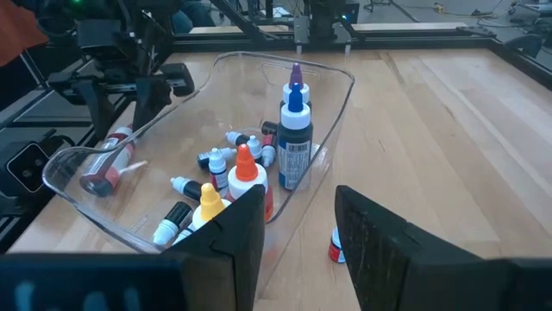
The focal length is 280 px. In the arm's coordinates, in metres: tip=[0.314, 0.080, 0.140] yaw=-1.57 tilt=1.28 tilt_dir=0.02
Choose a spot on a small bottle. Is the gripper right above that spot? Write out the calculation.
Small bottle: pixel (247, 173)
Going straight down, the gripper lands: below the picture
Gap right in the picture ≈ -0.032 m
Gap up in the picture ≈ 0.066 m
Picture right, in the arm's axes = (cos(yaw), sin(yaw)) = (cos(-1.57), sin(-1.57)) = (0.001, -1.000)
Picture up, in the arm's axes = (-sin(yaw), cos(yaw)) = (1.000, 0.001)
Move = gap right · picture right + gap up · picture up = -0.032 · (0.001, -1.000) + 0.066 · (1.000, 0.001) = (0.066, 0.032) m
Goal = tip + move = (0.314, 0.080) + (0.066, 0.032) = (0.380, 0.112) m
Length of the move = √(0.066² + 0.032²) = 0.073 m
Lined up (within 0.02 m)? 0.073 ≥ 0.02, so no
